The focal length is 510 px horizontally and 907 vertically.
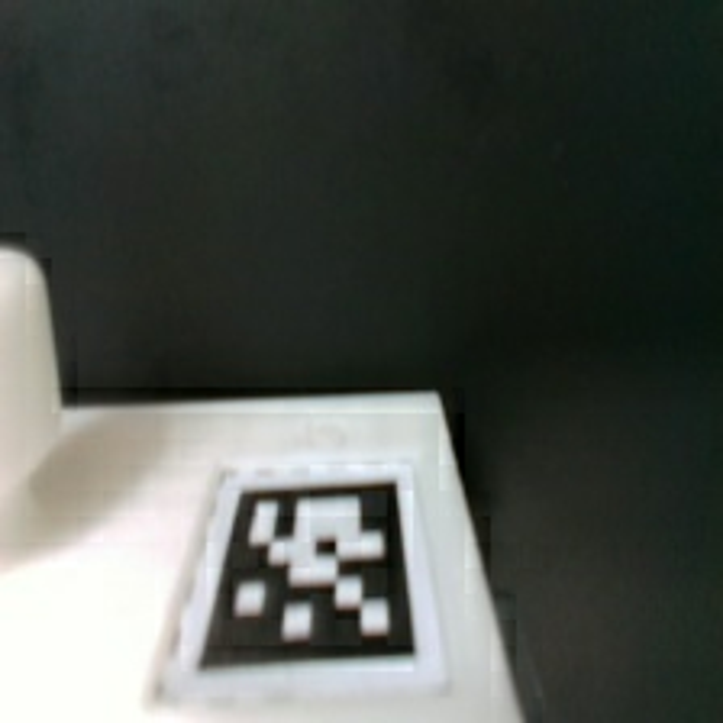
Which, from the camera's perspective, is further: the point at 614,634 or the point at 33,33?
the point at 614,634

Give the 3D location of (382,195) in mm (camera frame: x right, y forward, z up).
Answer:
(3, 82, 15)

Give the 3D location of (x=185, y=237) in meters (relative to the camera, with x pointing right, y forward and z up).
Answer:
(-0.029, 0.082, 0.011)

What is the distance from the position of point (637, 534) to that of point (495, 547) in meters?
0.03

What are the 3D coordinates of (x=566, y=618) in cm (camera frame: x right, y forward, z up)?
(3.8, 9.6, -2.8)

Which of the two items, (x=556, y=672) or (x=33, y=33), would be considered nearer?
(x=33, y=33)

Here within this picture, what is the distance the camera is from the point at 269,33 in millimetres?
78

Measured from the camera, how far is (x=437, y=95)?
0.261 feet

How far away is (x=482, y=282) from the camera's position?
0.279 ft

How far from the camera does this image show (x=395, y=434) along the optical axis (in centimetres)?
8.0

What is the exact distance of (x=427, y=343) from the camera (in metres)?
0.09

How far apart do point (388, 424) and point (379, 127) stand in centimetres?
2.7

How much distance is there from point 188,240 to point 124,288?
1.2 cm

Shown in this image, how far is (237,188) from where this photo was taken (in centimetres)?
8.1

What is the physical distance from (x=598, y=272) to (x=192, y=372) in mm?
69

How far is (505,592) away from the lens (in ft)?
0.31

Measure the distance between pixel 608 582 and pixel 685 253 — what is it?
36mm

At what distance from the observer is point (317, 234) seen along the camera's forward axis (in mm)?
83

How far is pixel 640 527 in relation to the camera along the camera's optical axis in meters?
0.09

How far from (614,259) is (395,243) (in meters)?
0.04
